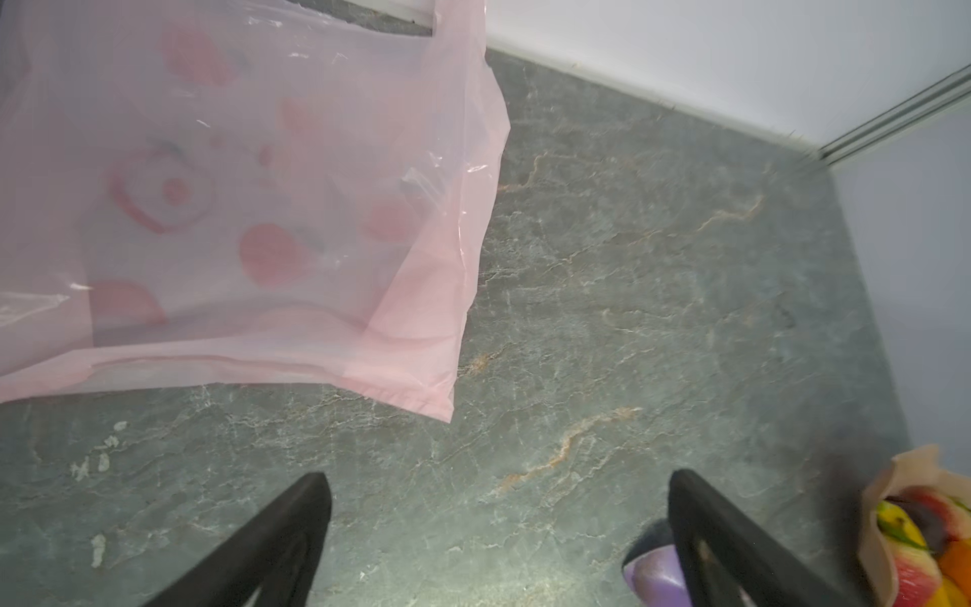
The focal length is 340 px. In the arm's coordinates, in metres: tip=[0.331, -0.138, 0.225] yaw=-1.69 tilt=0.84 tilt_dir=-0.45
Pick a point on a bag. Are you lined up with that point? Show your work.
Bag: at (263, 184)
Going straight down, the gripper lands at: (402, 443)
Gap right in the picture ≈ -0.131 m
Gap up in the picture ≈ 0.196 m
Picture right, in the arm's axes = (cos(yaw), sin(yaw)) = (cos(-1.69), sin(-1.69)) = (-0.119, -0.993)
Picture up, in the arm's axes = (-sin(yaw), cos(yaw)) = (0.993, -0.119)
Move = gap right × picture right + gap up × picture up = -0.131 × (-0.119, -0.993) + 0.196 × (0.993, -0.119) = (0.210, 0.107) m
Goal = tip + move = (0.331, -0.138) + (0.210, 0.107) = (0.541, -0.031) m
Distance to move = √(0.210² + 0.107²) = 0.236 m
Lined up (within 0.02 m)? 0.236 ≥ 0.02, so no
